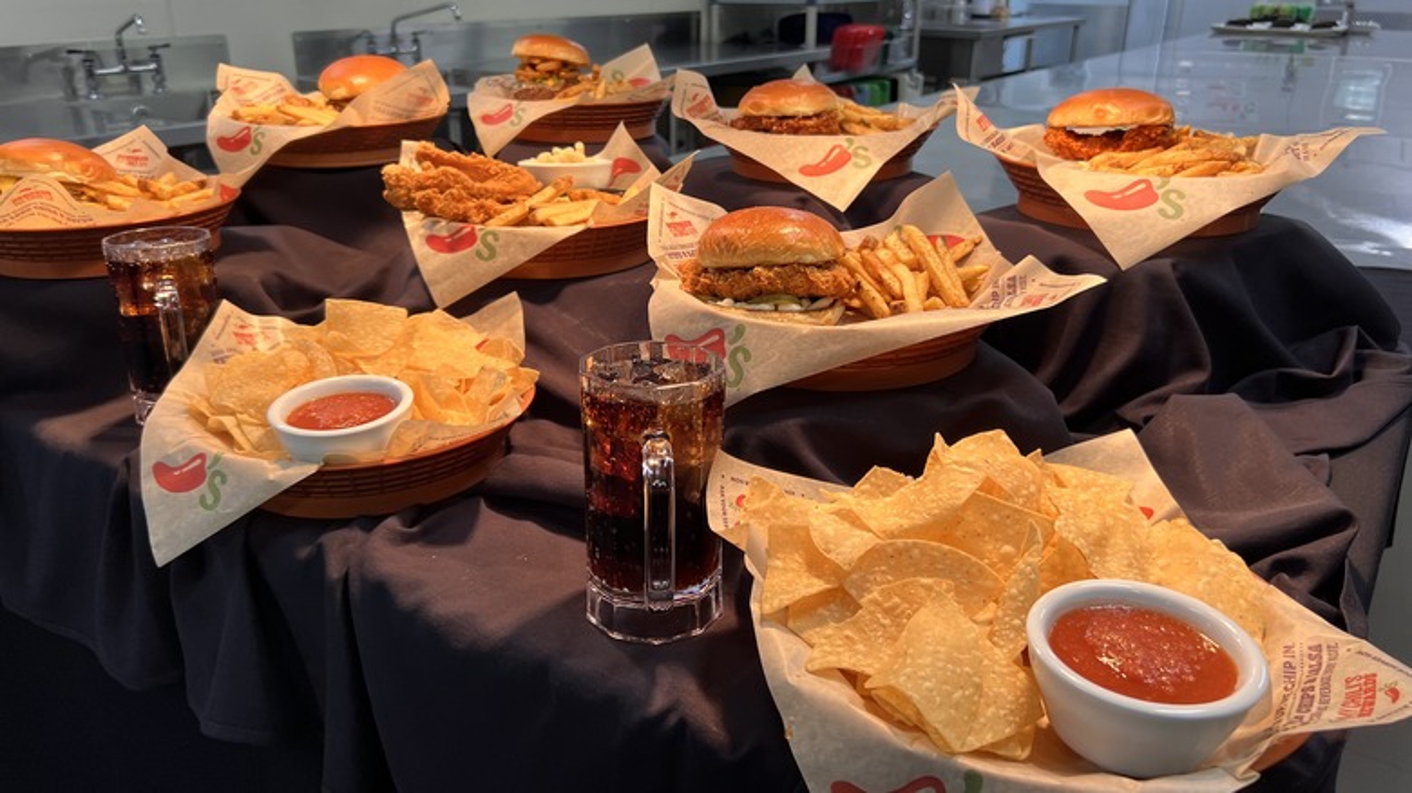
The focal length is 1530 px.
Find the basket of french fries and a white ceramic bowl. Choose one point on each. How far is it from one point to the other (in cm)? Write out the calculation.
Basket of french fries: at (837, 290), depth ≈ 101.7 cm
White ceramic bowl: at (1132, 717), depth ≈ 65.7 cm
Difference in the image plane ≈ 22.9 cm
Depth difference = 101.7 - 65.7 = 36.0 cm
Total distance = √(difference in the image plane² + depth difference²) = √(22.9² + 36.0²) = 42.7 cm
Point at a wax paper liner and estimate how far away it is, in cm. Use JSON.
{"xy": [212, 466], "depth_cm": 88.7}
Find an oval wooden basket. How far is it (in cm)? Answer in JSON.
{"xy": [395, 480], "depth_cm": 90.2}
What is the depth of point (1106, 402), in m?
1.211
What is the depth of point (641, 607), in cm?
81.3
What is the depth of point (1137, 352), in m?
1.194
